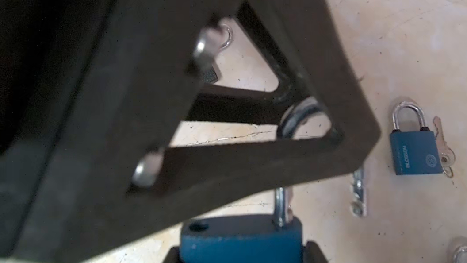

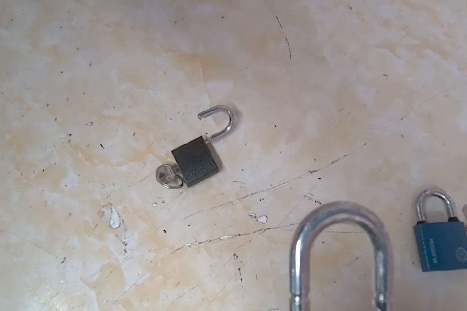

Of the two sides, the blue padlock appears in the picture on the right.
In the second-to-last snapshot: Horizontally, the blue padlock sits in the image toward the right.
